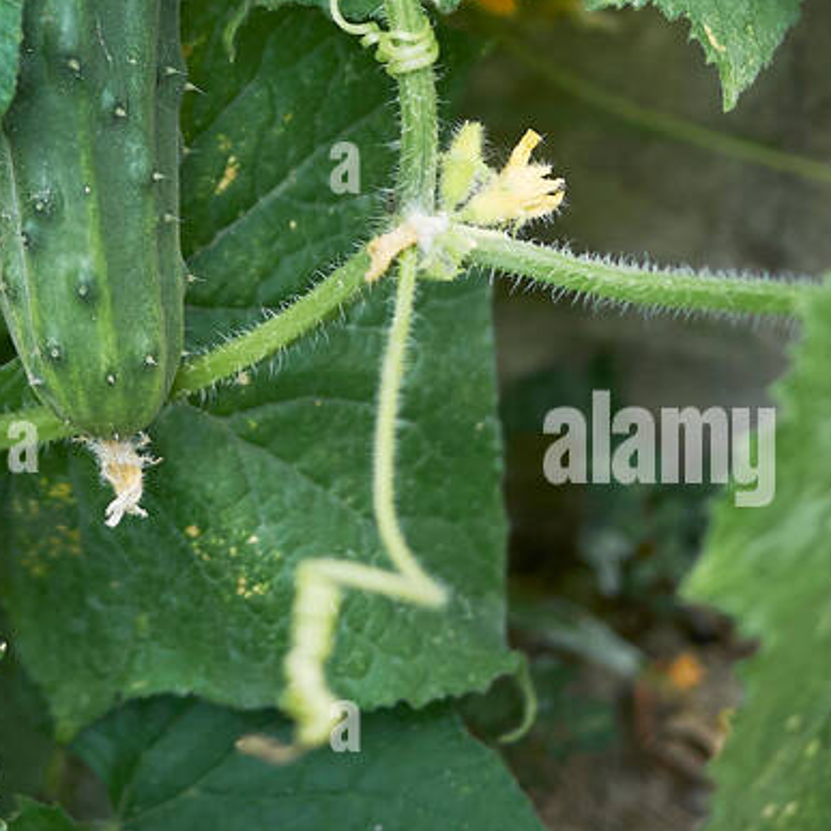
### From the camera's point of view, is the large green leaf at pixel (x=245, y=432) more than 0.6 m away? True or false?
false

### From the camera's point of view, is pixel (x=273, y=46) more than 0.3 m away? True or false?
true

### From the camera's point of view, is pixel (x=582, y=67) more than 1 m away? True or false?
false

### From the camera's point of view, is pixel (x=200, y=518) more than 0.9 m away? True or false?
false

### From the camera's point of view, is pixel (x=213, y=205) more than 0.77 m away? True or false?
false

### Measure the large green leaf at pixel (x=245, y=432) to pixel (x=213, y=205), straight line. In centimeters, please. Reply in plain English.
Measured in 3D, the distance from the large green leaf at pixel (x=245, y=432) to pixel (x=213, y=205) is 4.0 cm.

